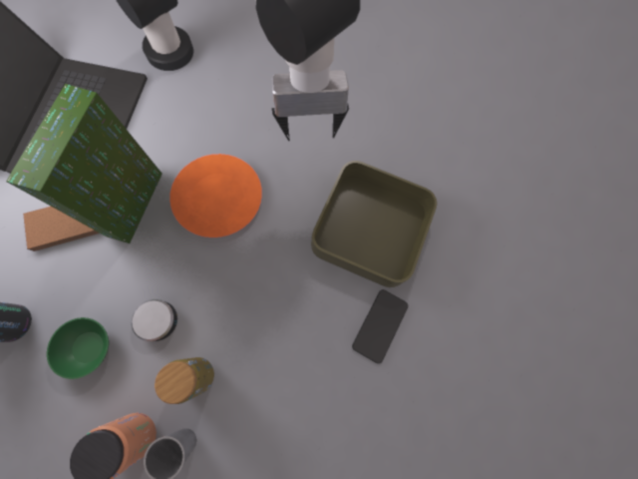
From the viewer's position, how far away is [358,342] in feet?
2.470

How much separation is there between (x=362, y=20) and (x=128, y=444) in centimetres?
116.2

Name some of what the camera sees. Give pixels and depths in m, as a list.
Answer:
- cup [168,454]: 0.657 m
- phone [380,326]: 0.765 m
- jar [113,447]: 0.559 m
- bin [374,224]: 0.838 m

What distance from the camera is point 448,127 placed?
0.930 metres

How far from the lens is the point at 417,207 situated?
0.856 meters

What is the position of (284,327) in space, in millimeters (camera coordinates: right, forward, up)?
(-75, 762, -193)

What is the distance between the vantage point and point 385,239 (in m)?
0.829

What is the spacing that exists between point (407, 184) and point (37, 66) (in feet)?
3.112

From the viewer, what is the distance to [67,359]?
0.712 meters

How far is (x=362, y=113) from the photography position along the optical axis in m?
0.929

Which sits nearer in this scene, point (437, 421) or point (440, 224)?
point (437, 421)

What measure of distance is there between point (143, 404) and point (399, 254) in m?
0.630

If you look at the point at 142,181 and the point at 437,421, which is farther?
the point at 142,181

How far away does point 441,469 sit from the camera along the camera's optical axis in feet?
2.293

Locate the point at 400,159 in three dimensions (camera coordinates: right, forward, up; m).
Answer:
(0.208, 0.895, 0.206)

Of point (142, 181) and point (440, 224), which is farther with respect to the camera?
point (440, 224)

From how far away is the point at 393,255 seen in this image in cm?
81.8

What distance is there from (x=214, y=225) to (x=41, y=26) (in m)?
0.771
